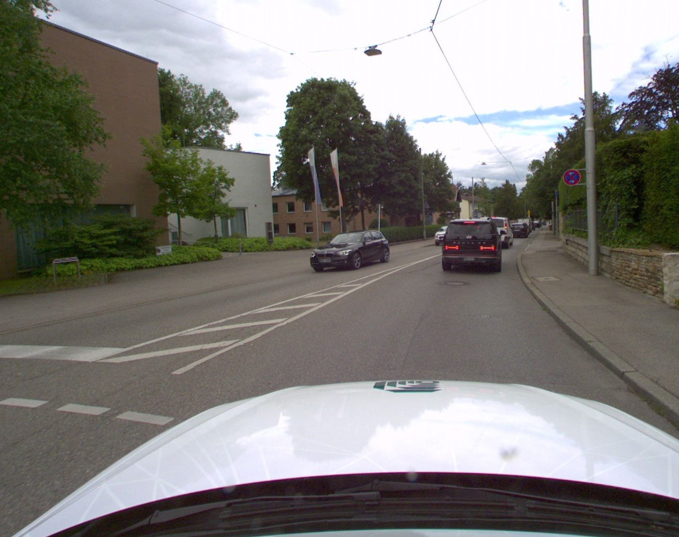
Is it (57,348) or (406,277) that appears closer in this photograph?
(57,348)

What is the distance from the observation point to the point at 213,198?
30.3m

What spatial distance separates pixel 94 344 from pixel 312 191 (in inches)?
1118

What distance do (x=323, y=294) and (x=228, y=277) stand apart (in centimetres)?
638

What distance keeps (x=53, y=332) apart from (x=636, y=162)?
488 inches

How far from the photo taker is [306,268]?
54.9 feet

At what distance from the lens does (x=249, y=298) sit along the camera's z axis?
9.59 metres

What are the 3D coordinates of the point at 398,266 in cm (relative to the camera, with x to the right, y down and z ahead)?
(224, -10, 1466)

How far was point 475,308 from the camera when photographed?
7311 mm

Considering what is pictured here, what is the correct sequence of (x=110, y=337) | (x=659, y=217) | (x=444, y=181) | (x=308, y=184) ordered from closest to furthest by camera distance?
1. (x=110, y=337)
2. (x=659, y=217)
3. (x=308, y=184)
4. (x=444, y=181)

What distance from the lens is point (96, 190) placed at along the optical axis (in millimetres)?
12890

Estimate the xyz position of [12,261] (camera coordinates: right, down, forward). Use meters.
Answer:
(-11.91, -0.38, 17.10)

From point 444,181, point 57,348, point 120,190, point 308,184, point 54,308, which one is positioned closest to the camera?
point 57,348

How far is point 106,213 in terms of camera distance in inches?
735

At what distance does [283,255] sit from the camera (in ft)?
77.0

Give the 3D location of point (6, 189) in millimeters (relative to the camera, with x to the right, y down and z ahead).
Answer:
(-8230, -2027, 11419)

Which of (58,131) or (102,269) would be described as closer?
(58,131)

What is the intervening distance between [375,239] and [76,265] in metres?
10.7

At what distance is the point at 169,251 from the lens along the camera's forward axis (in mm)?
20061

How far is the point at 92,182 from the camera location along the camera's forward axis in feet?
42.0

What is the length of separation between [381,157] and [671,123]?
2815 cm

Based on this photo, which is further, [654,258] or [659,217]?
[659,217]

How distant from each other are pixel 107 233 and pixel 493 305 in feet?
51.2
